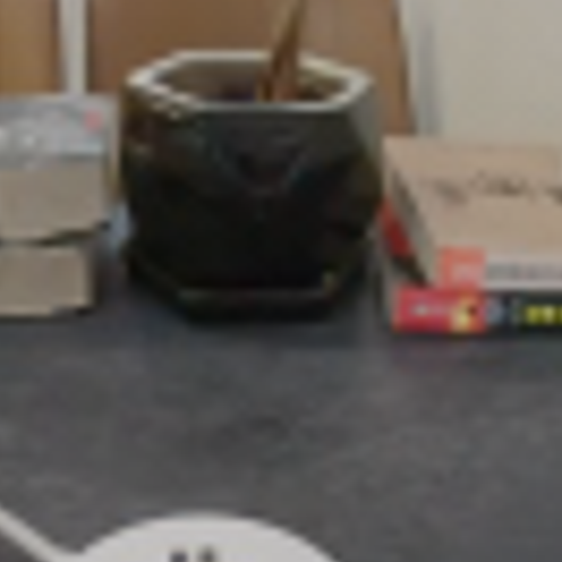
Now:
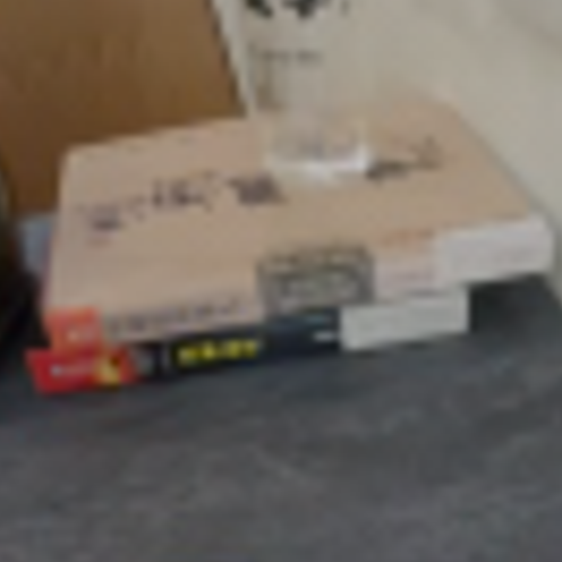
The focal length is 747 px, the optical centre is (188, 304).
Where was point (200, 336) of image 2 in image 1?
[548, 297]
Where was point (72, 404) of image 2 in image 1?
[422, 342]
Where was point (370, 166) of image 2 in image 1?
out of view
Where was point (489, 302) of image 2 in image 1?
out of view
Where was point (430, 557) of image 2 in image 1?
out of view
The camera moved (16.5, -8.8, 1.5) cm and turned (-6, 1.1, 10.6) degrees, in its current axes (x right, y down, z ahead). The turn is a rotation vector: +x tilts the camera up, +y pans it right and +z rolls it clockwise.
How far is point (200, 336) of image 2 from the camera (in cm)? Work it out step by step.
In image 1: (548, 297)
Lens distortion: too large to triangulate
Depth: about 33.5 cm
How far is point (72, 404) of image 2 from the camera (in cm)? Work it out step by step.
In image 1: (422, 342)
Lens distortion: too large to triangulate
Depth: about 35.1 cm
